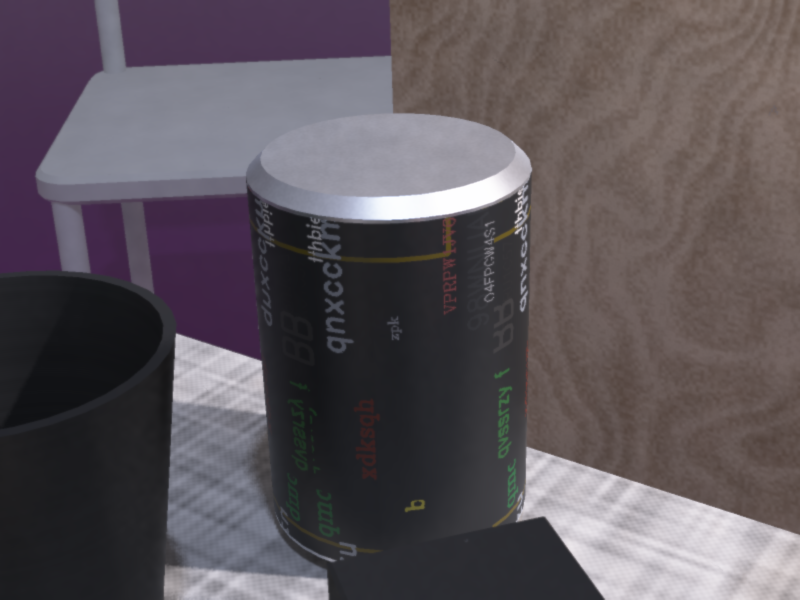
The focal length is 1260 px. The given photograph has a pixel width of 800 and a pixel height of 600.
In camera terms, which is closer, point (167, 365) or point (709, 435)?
point (167, 365)

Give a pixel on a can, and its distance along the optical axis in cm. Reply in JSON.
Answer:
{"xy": [392, 328], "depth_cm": 30.6}

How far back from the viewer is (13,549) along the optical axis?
0.265 m

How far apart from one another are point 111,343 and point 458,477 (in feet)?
0.315

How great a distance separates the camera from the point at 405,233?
0.295 meters

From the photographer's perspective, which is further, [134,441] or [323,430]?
[323,430]

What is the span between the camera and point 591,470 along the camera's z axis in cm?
38.6

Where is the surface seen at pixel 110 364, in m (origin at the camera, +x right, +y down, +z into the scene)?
(-0.074, 0.016, 0.321)

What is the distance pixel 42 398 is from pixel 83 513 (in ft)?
0.224

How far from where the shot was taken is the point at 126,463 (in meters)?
0.274

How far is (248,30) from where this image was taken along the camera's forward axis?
3717 mm

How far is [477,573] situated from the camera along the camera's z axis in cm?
23.2

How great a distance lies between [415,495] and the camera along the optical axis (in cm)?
32.8

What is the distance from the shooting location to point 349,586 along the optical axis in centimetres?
22.9

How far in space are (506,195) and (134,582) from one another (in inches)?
5.02

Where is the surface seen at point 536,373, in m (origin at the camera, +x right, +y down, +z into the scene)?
(0.065, 0.035, 0.601)

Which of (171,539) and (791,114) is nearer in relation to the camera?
(171,539)

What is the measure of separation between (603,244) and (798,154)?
0.320 ft
